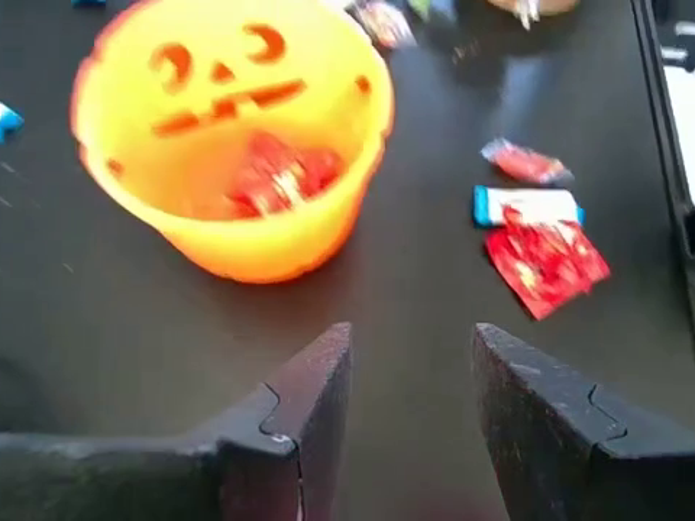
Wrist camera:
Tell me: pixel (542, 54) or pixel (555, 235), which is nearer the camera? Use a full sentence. Checking pixel (542, 54) against pixel (555, 235), the one with less depth is pixel (555, 235).
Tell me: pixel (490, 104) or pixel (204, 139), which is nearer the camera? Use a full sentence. Checking pixel (490, 104) against pixel (204, 139), the one with less depth is pixel (204, 139).
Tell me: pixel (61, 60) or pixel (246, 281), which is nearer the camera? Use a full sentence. Checking pixel (61, 60) against pixel (246, 281), the one with less depth is pixel (246, 281).
